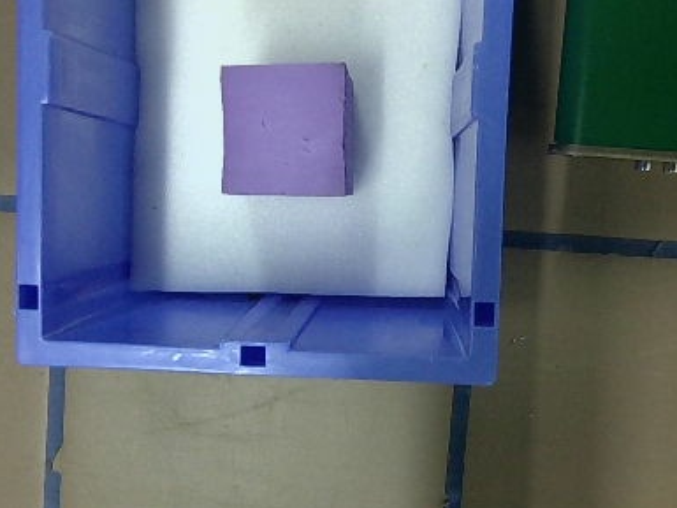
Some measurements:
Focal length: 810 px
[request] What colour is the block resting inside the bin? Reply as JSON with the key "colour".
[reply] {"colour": "purple"}
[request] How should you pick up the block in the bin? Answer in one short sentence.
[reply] Grip it on two opposite sides and lift it straight up, clear of the bin walls.
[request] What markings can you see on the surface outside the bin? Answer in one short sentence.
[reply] Dark, straight tape-like lines run across the brownish surface.
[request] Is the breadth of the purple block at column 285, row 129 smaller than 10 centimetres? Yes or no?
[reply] Yes
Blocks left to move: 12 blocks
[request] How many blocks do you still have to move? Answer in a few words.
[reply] 12 blocks
